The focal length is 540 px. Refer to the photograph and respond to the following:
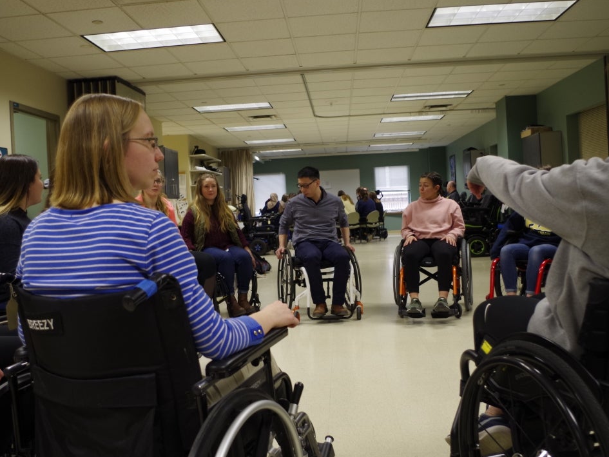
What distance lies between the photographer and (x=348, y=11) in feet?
16.1

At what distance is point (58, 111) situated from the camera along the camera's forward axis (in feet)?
22.0

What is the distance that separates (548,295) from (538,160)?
7.73m

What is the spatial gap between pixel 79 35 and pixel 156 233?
196 inches

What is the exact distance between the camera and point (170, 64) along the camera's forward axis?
6.31m

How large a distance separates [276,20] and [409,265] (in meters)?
2.63

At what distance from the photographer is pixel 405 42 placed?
593cm

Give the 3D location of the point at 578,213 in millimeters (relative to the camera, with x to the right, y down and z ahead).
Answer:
(541, -31, 1085)

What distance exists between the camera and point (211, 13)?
4.79m

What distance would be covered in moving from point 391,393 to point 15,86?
5290 mm

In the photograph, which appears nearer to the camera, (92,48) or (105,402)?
(105,402)

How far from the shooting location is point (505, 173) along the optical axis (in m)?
1.25

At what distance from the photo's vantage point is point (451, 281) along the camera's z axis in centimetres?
415

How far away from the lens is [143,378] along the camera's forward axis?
0.94 metres

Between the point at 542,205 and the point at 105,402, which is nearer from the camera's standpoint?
the point at 105,402

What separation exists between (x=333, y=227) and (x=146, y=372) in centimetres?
354

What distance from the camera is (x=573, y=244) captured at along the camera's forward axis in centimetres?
114

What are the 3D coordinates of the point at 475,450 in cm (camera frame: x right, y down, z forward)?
(41, 53, 133)

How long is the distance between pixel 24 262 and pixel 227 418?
501 mm

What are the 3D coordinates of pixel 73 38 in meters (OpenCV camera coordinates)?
(-2.26, -1.86, 5.26)

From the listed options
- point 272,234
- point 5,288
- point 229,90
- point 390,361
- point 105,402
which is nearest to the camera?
point 105,402

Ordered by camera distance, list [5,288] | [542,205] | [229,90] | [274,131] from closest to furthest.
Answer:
[542,205] → [5,288] → [229,90] → [274,131]

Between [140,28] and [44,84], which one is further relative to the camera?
[44,84]
